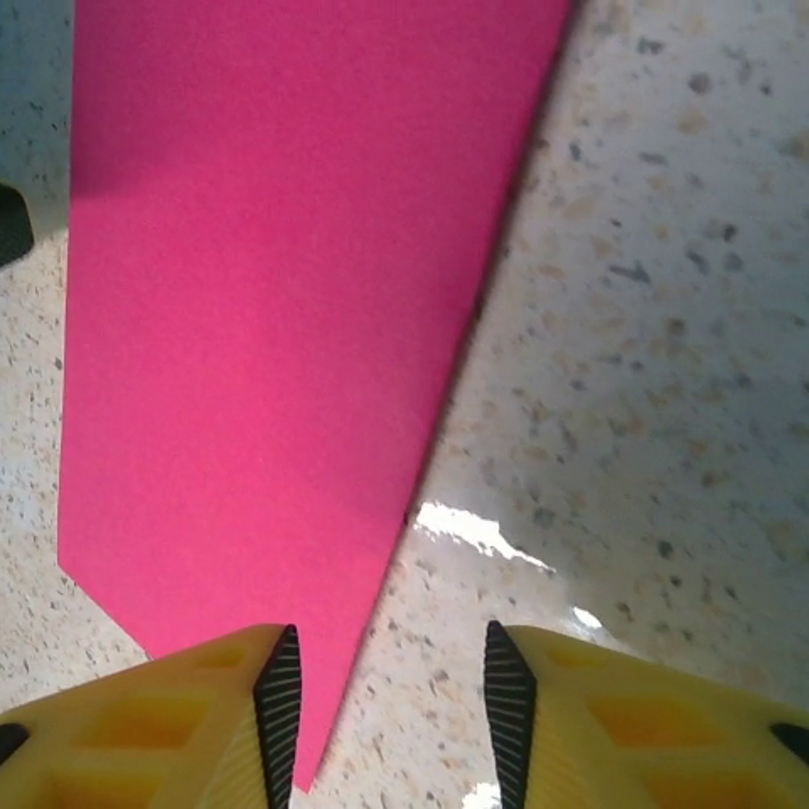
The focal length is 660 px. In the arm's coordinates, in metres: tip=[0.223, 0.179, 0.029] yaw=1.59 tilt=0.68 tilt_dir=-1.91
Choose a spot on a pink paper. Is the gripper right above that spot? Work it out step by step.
Pink paper: pixel (297, 164)
Spot straight below the gripper: (478, 589)
Gap right in the picture ≈ -0.037 m
Gap up in the picture ≈ 0.071 m
Picture right, in the arm's axes = (cos(yaw), sin(yaw)) = (cos(1.59), sin(1.59)) = (-0.019, 1.000)
Picture up, in the arm's axes = (-sin(yaw), cos(yaw)) = (-1.000, -0.019)
Move = gap right * picture right + gap up * picture up = -0.037 * (-0.019, 1.000) + 0.071 * (-1.000, -0.019) = (-0.070, -0.038) m
Target = tip + move = (0.223, 0.179) + (-0.070, -0.038) = (0.153, 0.141) m
Length of the move = sqrt((-0.070)^2 + (-0.038)^2) = 0.080 m
Lined up (within 0.02 m)? 0.080 >= 0.02, so no
